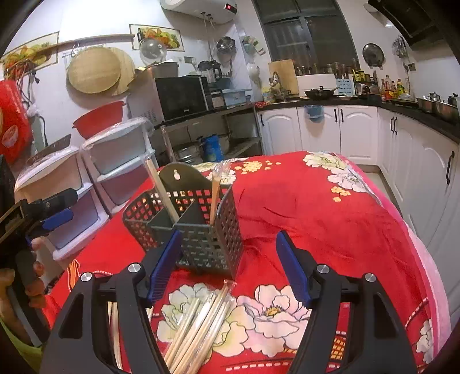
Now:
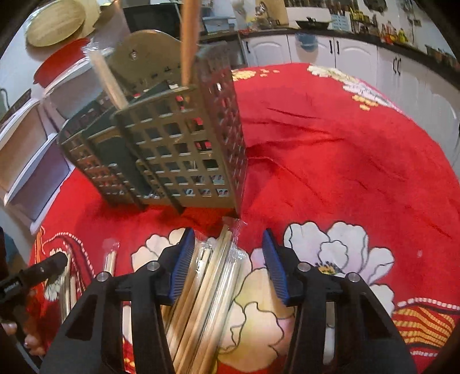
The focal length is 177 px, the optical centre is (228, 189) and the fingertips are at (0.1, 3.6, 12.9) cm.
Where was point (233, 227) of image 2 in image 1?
[229, 285]
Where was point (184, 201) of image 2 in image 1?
[204, 268]
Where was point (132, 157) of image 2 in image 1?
[178, 243]
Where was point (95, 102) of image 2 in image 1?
[146, 194]
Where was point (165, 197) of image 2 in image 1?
[193, 264]
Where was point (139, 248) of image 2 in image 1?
[174, 291]
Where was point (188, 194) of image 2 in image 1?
[206, 265]
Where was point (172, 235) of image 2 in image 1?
[195, 286]
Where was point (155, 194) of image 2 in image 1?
[186, 262]
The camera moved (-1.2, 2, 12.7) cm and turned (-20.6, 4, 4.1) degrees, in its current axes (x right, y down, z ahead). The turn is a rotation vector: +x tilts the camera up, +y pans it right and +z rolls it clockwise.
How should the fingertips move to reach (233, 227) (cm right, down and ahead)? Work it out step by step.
Match in image 1: (229, 285)
Lens distortion: too large to triangulate
Depth by eye ~ 13.6 cm
Right of the camera = (x - centre x) * depth / focal length = (233 - 228) * 13.6 / 177 = 0.4 cm
Down from the camera = (y - centre y) * depth / focal length = (227 - 189) * 13.6 / 177 = 2.9 cm
Offset = (right, down, depth) - fingertips = (0.4, 2.9, 13.6) - (0.1, 3.6, 12.9) = (0.3, -0.7, 0.7) cm
Is that point where the fingertips would close? maybe
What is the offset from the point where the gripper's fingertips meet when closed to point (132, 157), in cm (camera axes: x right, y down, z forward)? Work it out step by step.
Match in image 1: (178, 243)
Lens distortion: too large to triangulate
Depth by eye ~ 14.4 cm
Right of the camera ~ -8.8 cm
Down from the camera ~ -2.9 cm
Offset = (right, down, depth) - fingertips = (-8.8, -2.9, 14.4) - (0.1, 3.6, 12.9) = (-8.9, -6.5, 1.5) cm
Is that point where the fingertips would close? no
